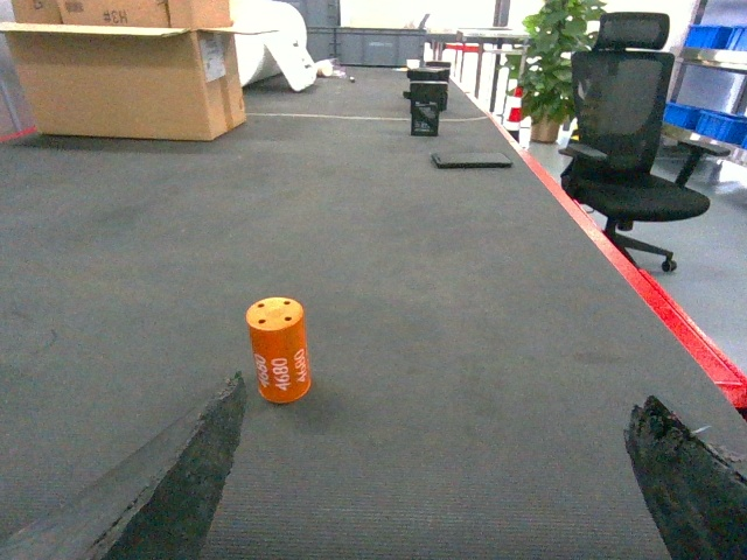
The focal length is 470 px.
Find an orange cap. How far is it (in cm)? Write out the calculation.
Position in the image: (278, 348)
Edges: (271, 296), (289, 402)
Span in the image = sqrt((289 - 271)^2 + (402 - 296)^2) = 108 px
Real span ≈ 9.0 cm
Depth = focal length * real span / span in the image = 470 * 9.0 / 108 = 39.2 cm
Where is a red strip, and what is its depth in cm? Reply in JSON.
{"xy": [636, 286], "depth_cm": 58.7}
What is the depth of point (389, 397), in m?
0.404
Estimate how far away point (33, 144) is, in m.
1.107
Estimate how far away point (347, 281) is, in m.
0.576
